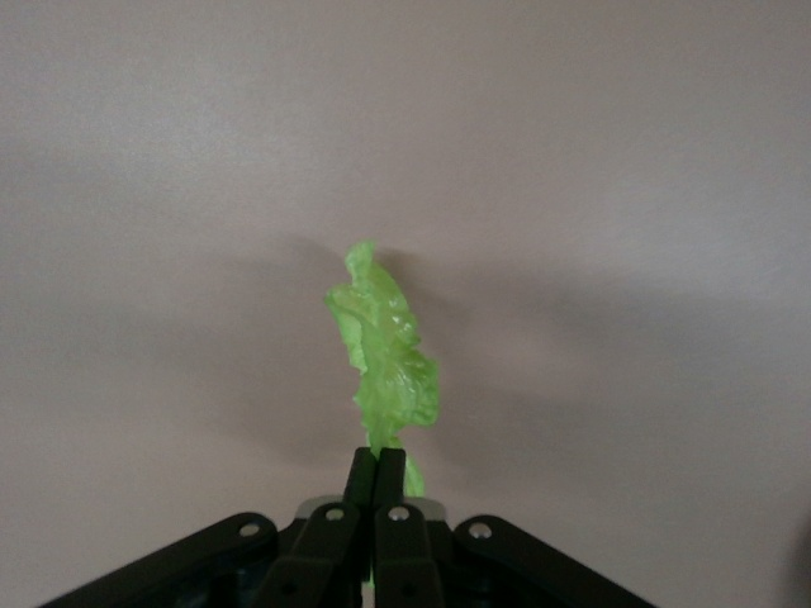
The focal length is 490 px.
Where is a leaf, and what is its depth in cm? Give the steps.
Pixel: (384, 350)
Endpoints: (348, 355), (416, 333)
Size in the image = sqrt((416 - 348)^2 + (355 - 333)^2) = 71 px
Real size ≈ 2.6 cm
Depth = focal length * real size / size in the image = 490 * 2.6 / 71 = 17.9 cm
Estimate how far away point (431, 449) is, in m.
0.305
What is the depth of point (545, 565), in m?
0.097
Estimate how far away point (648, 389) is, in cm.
30.2
